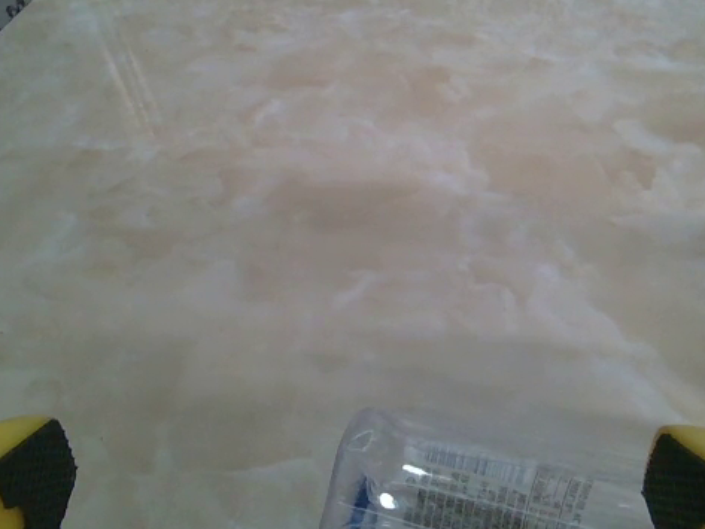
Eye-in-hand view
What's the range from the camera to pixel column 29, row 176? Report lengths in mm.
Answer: 241 mm
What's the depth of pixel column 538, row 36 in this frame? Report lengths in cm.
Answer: 28.4 cm
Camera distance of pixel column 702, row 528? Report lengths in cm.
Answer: 8.0 cm
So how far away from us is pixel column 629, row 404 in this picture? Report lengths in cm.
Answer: 16.7 cm
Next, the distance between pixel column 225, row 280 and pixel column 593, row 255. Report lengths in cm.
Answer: 12.6 cm
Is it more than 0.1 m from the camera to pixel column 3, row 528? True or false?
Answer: false
